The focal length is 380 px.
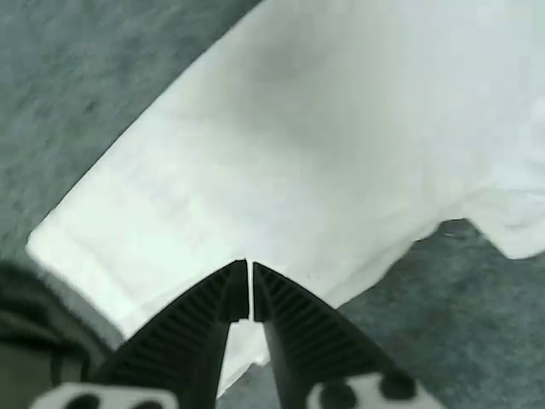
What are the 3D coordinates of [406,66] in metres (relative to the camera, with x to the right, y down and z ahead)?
(0.068, -0.071, 0.195)

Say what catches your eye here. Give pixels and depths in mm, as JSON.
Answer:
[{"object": "white shirt", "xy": [281, 145], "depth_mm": 207}]

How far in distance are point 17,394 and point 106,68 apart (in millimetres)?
191

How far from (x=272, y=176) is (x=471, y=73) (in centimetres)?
11.2

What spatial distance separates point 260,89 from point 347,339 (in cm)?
14.7

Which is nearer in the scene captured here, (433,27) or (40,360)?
(433,27)

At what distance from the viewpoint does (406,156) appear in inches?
7.90

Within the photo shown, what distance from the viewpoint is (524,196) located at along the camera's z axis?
19.8cm

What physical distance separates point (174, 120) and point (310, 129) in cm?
7.4

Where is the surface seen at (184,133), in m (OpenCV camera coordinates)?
(-0.048, -0.040, 0.211)

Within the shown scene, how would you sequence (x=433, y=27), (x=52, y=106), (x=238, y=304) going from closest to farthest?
(x=238, y=304) → (x=433, y=27) → (x=52, y=106)

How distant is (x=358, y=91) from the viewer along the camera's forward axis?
0.20m

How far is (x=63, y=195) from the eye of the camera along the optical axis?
0.22 metres

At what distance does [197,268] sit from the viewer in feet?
0.72

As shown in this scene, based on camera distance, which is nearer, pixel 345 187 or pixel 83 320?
pixel 345 187

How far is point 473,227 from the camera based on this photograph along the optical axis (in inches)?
7.96

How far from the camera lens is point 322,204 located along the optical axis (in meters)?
0.21

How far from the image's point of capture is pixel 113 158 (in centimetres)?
21.7
